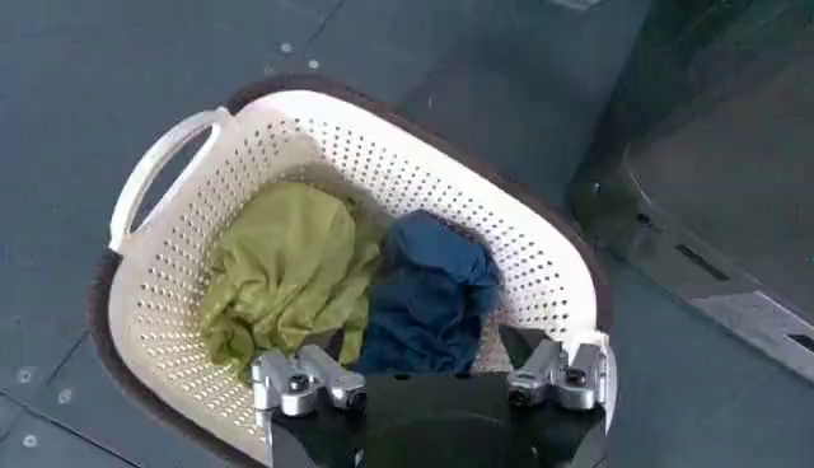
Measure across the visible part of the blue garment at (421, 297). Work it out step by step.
Real size ≈ 12.7 cm
Opposite edges: (372, 287), (487, 312)
Size in the image = √((487 - 372)² + (312 - 287)²) = 118 px
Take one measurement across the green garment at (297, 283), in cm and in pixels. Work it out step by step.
Real size ≈ 15.0 cm
Opposite edges: (213, 270), (366, 295)
Size in the image = √((366 - 213)² + (295 - 270)²) = 155 px
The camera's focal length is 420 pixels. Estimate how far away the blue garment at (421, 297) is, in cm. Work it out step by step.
Depth = focal length · real size / size in the image = 420 · 12.7 / 118 = 45.2 cm
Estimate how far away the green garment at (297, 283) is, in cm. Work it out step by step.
Depth = focal length · real size / size in the image = 420 · 15.0 / 155 = 40.6 cm
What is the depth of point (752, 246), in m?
0.463
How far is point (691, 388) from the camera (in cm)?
58.7
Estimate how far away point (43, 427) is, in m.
0.386
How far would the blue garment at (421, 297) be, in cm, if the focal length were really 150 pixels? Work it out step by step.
Depth = focal length · real size / size in the image = 150 · 12.7 / 118 = 16.1 cm
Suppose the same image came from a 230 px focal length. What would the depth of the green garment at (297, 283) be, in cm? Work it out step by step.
Depth = focal length · real size / size in the image = 230 · 15.0 / 155 = 22.3 cm
